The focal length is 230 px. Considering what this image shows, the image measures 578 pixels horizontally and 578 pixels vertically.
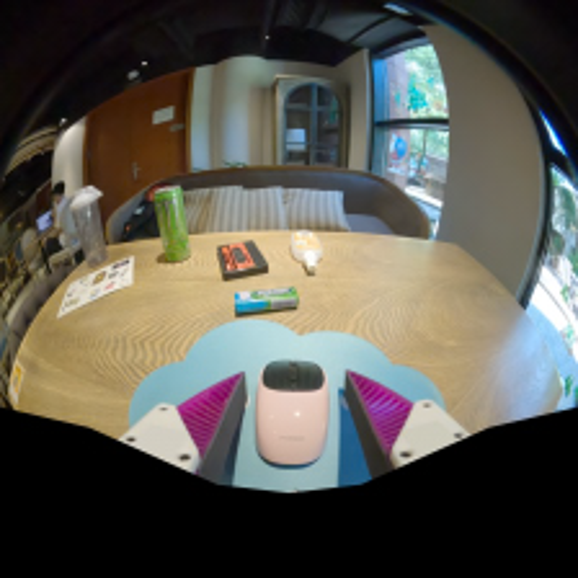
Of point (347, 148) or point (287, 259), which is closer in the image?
point (287, 259)

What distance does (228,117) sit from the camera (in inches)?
82.18

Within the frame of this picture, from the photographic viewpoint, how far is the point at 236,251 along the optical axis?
0.421 metres

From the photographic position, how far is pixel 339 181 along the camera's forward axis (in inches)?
51.45

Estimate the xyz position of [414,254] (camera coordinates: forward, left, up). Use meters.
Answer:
(0.467, -0.291, 0.080)

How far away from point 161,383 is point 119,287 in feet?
0.873

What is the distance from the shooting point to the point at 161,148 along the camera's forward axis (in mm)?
2215

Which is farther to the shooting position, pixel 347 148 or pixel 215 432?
pixel 347 148

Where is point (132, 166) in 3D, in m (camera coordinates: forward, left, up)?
(2.223, 2.212, 1.724)

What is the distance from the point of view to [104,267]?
0.422 m

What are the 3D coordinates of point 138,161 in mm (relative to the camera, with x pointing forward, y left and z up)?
(2208, 2116, 1778)

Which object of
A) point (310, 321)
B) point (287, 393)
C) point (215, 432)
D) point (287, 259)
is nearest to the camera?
point (215, 432)

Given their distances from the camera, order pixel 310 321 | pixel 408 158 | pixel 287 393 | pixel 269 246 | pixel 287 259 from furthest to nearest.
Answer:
pixel 408 158 > pixel 269 246 > pixel 287 259 > pixel 310 321 > pixel 287 393

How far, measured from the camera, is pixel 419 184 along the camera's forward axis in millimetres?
1415

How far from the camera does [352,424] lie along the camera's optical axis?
0.546 feet

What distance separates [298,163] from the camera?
7.369ft

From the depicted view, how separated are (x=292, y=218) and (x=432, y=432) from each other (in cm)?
114.0

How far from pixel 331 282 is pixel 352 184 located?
1198 mm

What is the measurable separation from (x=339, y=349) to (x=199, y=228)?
1.119 m

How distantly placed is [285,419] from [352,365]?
10.3cm

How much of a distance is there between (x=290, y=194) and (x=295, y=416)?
1.289m

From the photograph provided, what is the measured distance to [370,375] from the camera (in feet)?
0.687

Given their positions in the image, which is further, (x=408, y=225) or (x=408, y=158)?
(x=408, y=158)
